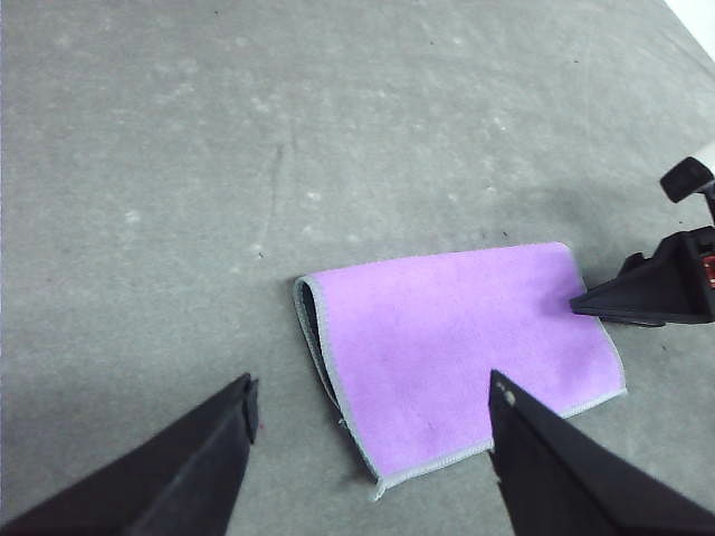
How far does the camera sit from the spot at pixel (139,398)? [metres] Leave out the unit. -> 0.269
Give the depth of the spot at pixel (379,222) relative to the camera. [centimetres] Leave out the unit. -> 39.6
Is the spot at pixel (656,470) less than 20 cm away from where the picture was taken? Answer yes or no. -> No.
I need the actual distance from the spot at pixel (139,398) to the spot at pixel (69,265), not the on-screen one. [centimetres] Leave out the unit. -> 8.8
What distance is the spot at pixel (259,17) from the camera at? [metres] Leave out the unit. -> 0.463
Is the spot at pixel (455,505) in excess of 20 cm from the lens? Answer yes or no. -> Yes.
